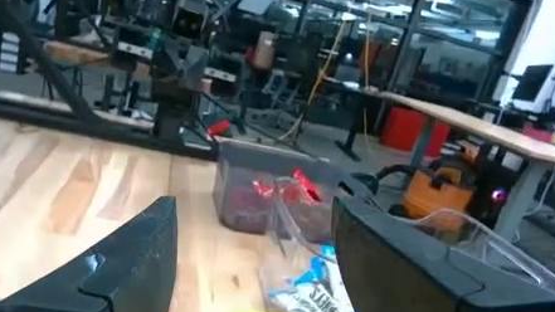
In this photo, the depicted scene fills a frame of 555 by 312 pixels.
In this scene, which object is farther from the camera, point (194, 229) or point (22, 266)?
point (194, 229)

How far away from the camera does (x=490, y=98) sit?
14.141 ft

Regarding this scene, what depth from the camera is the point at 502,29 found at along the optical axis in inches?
169.43

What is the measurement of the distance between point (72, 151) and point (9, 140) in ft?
0.292

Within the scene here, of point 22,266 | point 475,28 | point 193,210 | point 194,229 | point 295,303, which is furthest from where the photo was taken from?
point 475,28

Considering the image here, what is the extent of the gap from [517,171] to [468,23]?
1.980 metres

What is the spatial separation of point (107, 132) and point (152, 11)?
0.779 feet

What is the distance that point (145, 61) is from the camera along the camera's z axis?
0.562 meters

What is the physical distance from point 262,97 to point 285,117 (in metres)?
0.277

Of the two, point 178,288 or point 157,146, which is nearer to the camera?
point 178,288

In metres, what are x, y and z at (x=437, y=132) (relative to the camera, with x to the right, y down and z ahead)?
(1.353, -0.202, 3.701)

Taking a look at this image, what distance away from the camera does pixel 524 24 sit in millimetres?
4241

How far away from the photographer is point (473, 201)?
296.2cm

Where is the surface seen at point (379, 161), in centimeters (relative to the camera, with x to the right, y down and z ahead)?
(89.8, 4.9, 383.1)

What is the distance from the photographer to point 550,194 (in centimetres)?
322.6

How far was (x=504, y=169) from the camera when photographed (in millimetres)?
2867

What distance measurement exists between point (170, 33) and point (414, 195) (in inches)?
104.32

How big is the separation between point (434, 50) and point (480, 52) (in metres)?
0.485

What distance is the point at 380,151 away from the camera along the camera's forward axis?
421.0 centimetres

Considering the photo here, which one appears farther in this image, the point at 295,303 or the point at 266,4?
the point at 266,4

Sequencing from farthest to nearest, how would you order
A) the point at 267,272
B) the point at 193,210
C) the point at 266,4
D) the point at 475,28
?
the point at 475,28 > the point at 266,4 > the point at 193,210 > the point at 267,272

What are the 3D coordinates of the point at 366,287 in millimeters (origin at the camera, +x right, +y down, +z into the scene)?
(19, 29, 93)

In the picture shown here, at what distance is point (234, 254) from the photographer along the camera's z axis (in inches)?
18.31
